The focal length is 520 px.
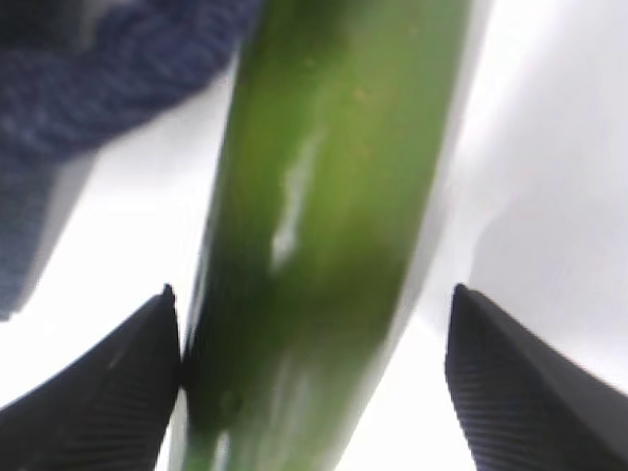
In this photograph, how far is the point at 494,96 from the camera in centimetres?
11.9

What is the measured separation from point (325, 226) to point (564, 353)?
70mm

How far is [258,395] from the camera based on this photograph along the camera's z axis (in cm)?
9.9

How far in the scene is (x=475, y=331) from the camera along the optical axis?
0.338ft

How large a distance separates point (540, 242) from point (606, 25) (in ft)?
0.16

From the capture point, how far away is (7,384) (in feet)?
0.62

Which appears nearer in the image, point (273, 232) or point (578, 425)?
point (578, 425)

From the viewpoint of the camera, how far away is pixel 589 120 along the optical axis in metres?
0.11

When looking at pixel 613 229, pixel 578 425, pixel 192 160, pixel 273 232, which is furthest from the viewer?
pixel 192 160

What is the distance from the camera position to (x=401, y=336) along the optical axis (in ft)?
0.44

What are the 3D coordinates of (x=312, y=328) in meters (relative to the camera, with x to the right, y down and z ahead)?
(0.000, 0.017, 0.097)

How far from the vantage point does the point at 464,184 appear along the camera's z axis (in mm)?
124

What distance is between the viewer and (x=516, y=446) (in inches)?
3.47

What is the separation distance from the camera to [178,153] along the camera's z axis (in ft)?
0.51

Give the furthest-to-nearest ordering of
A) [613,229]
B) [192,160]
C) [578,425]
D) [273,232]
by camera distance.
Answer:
[192,160] → [613,229] → [273,232] → [578,425]

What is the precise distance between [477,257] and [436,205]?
0.02 meters

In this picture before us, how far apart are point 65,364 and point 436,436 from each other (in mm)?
122

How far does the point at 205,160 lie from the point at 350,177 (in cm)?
7.2

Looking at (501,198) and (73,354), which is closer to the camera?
(501,198)

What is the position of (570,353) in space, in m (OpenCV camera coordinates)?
(0.059, 0.027, 0.122)

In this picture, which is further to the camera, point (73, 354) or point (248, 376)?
point (73, 354)

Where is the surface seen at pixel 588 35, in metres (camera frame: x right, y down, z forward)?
(0.059, -0.043, 0.111)

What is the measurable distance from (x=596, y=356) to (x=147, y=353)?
0.10 metres
